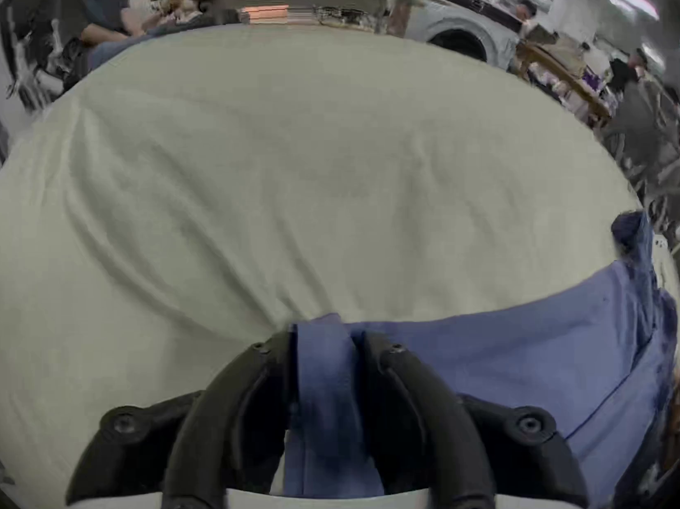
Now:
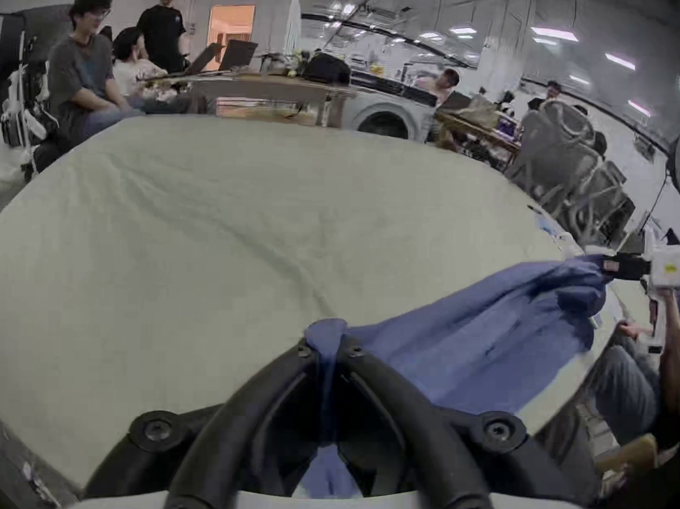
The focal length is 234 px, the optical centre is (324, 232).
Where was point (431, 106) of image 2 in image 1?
[515, 31]
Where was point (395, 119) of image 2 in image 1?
[472, 41]
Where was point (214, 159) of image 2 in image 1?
[211, 68]
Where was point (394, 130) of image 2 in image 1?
[470, 54]
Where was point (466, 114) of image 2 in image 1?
[552, 51]
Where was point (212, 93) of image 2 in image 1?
[240, 4]
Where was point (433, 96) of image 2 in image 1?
[517, 21]
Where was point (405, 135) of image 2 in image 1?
[483, 61]
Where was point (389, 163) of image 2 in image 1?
[488, 89]
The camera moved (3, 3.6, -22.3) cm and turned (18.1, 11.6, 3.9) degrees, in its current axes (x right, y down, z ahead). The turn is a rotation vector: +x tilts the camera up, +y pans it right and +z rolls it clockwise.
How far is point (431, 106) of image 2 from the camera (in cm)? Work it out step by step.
Same point in image 1: (515, 31)
Lens distortion: too large to triangulate
Depth by eye ~ 124.7 cm
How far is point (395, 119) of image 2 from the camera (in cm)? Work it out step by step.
Same point in image 1: (472, 41)
Lens distortion: too large to triangulate
Depth by eye ~ 131.3 cm
